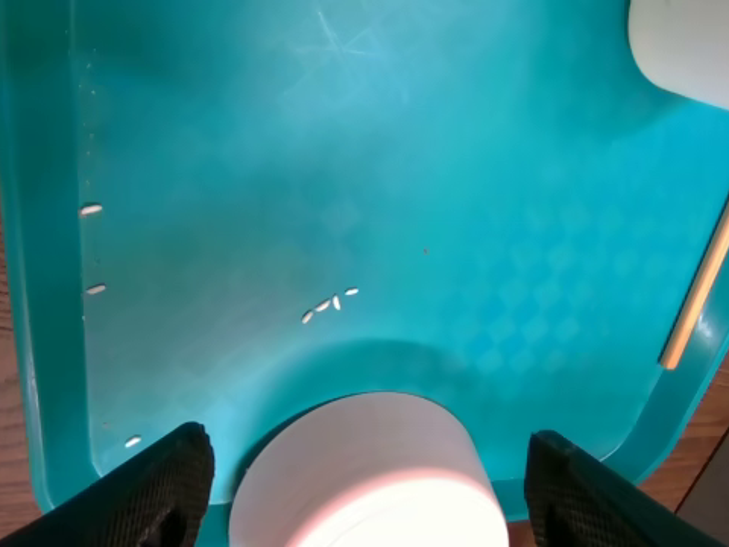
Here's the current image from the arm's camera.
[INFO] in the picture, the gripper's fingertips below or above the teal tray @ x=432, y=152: below
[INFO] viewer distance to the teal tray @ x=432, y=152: 173 mm
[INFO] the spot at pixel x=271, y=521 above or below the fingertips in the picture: below
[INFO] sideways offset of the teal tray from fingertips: right 22 mm
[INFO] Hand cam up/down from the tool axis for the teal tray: up
